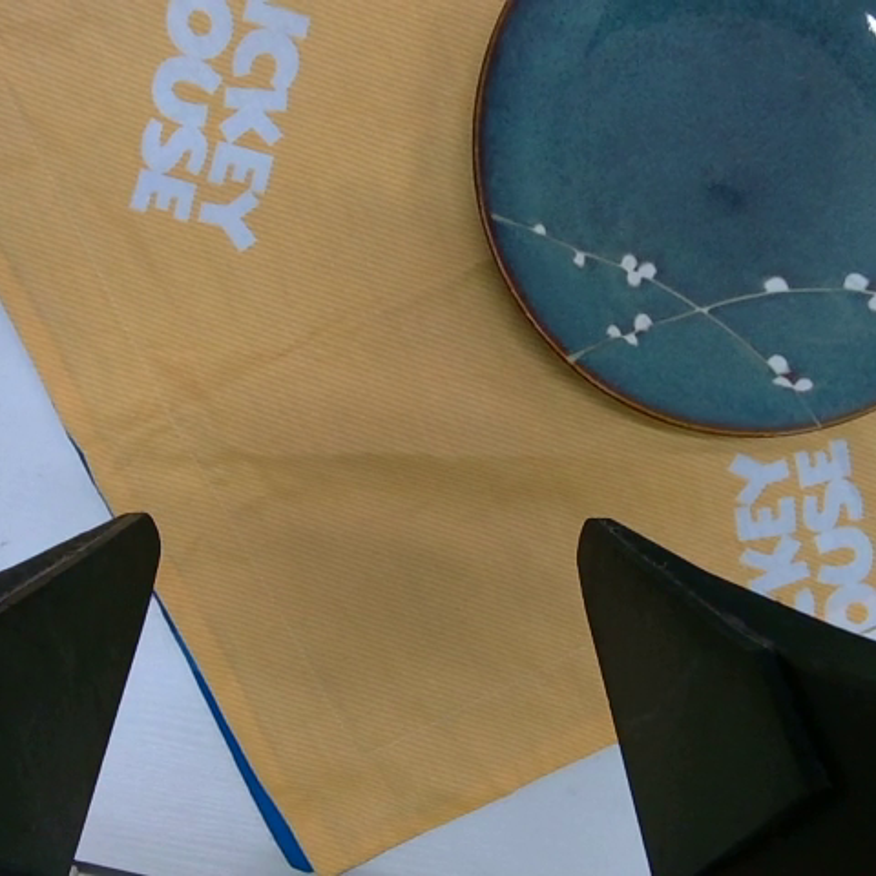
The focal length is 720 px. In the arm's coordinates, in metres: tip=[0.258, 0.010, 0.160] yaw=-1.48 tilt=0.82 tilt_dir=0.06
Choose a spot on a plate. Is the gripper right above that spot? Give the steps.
Plate: pixel (732, 190)
Going straight down, the gripper lands at: (372, 470)
Gap right in the picture ≈ 0.141 m
Gap up in the picture ≈ 0.112 m
Picture right, in the arm's axes = (cos(yaw), sin(yaw)) = (cos(-1.48), sin(-1.48)) = (0.091, -0.996)
Picture up, in the arm's axes = (-sin(yaw), cos(yaw)) = (0.996, 0.091)
Move = gap right × picture right + gap up × picture up = 0.141 × (0.091, -0.996) + 0.112 × (0.996, 0.091) = (0.124, -0.130) m
Target = tip + move = (0.258, 0.010) + (0.124, -0.130) = (0.382, -0.120) m
Distance to move = √(0.124² + (-0.130)²) = 0.180 m
Lined up (within 0.02 m)? 0.180 ≥ 0.02, so no
